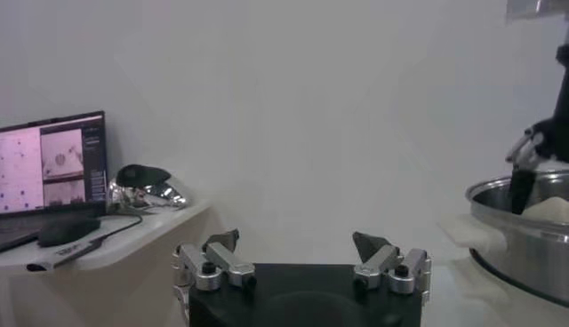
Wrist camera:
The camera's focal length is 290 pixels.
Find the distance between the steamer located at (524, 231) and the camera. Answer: 278 mm
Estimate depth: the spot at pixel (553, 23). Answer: 583 mm
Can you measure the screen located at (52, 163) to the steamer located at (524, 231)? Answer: 989 mm
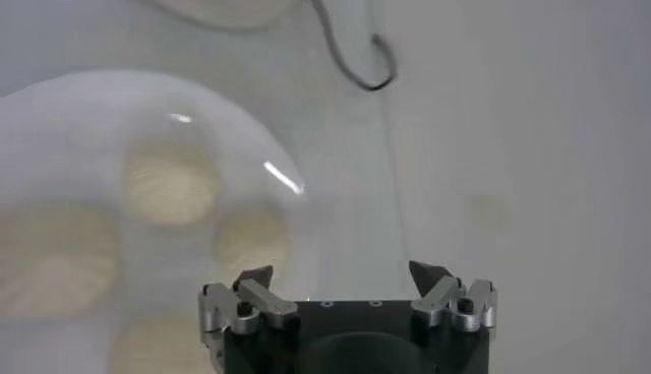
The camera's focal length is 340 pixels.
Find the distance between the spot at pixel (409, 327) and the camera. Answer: 147 mm
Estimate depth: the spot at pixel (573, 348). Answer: 376 mm
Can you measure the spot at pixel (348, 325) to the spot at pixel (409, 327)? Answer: 27 mm
